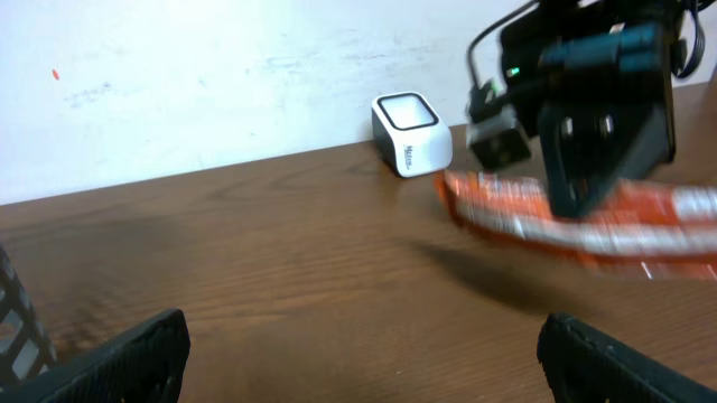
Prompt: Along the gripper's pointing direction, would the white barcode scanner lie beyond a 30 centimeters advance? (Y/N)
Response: Y

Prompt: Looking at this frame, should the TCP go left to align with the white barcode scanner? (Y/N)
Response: N

